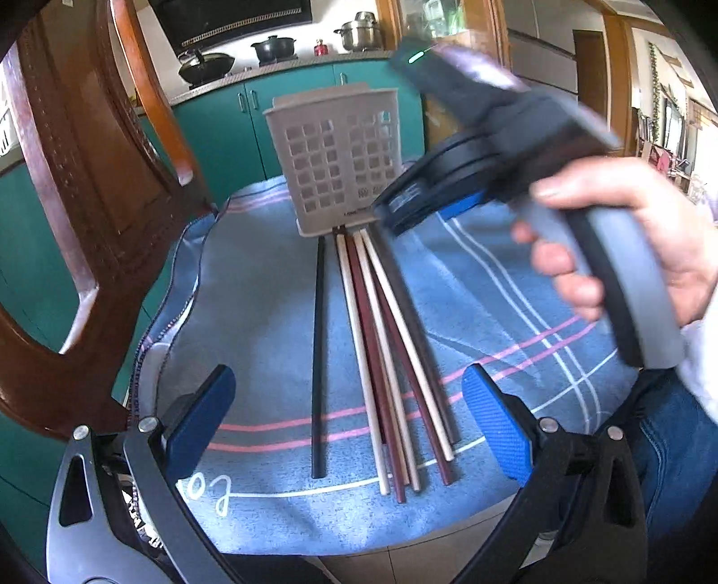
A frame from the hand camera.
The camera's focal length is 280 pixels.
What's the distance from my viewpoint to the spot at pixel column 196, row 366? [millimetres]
172 mm
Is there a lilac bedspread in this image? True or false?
false
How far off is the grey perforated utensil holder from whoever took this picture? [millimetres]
273 mm
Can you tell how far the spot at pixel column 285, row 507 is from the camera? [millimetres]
101 mm
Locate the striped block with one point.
not in the image
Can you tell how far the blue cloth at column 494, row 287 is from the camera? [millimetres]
192 mm
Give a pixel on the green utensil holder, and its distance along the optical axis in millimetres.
no green utensil holder in this image
